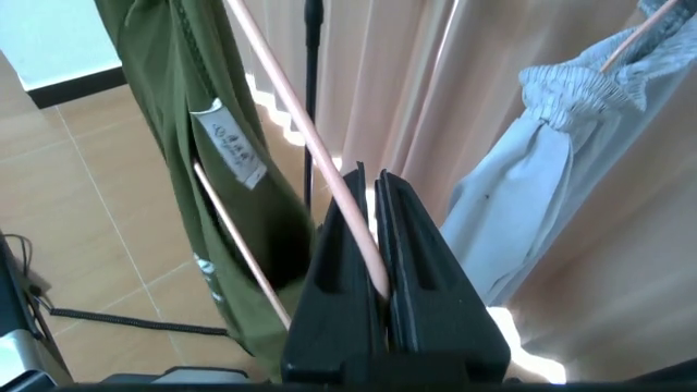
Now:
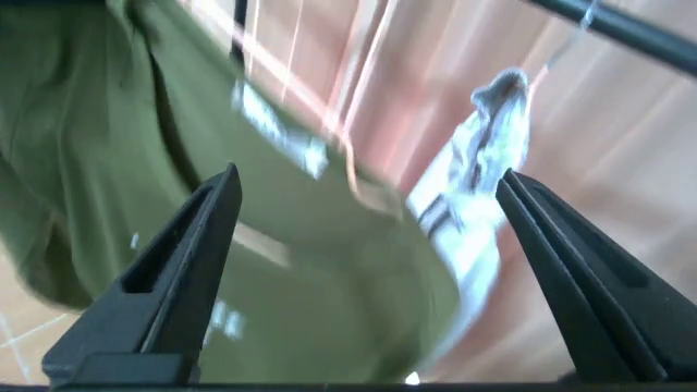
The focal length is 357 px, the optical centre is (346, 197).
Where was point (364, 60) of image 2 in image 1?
out of view
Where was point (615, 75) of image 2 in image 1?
out of view
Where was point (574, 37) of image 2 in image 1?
out of view
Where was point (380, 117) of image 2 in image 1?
[472, 56]
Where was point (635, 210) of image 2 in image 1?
out of view
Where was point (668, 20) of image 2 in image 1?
out of view
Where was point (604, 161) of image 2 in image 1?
out of view
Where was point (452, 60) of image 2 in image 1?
out of view
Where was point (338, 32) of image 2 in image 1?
out of view
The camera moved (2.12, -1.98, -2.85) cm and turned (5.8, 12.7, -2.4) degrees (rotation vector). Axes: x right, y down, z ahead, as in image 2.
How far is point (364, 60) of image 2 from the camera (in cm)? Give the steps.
Same point in image 1: out of view, so can't triangulate
Depth ≈ 76.1 cm
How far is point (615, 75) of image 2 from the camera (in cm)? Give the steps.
Same point in image 1: out of view, so can't triangulate
Depth ≈ 52.2 cm
